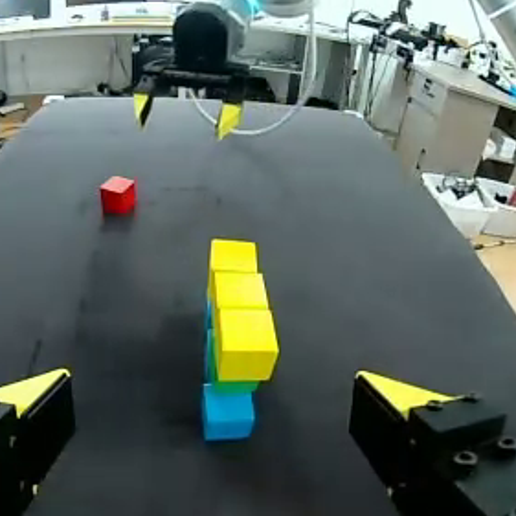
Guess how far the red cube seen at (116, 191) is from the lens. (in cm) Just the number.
42.1
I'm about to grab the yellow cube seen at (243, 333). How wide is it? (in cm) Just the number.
3.3
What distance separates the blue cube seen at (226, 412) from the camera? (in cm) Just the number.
22.6
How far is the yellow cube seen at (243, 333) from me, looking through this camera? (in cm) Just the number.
20.6
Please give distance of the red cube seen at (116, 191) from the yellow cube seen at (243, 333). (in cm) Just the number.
26.8
